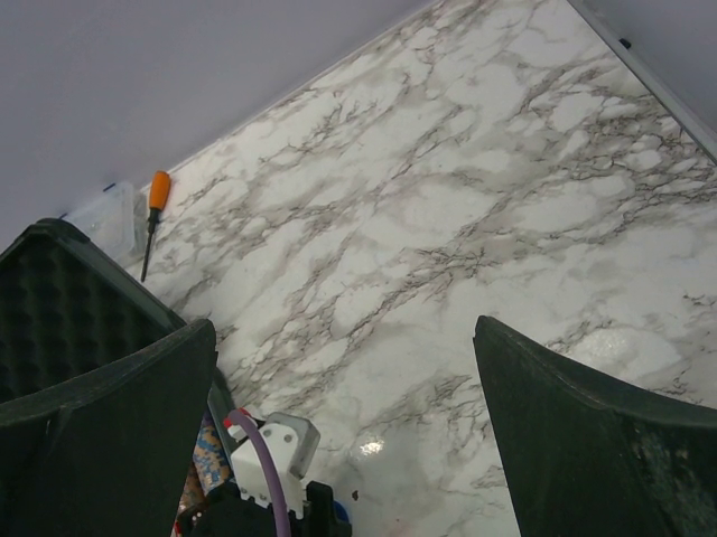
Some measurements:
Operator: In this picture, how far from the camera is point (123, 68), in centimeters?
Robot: 59.0
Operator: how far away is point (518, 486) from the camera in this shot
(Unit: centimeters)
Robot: 10.9
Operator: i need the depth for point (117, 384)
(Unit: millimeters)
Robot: 90
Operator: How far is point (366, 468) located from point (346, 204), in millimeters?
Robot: 318
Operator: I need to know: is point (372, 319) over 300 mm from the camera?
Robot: yes
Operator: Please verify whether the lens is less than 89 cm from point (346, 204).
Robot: yes
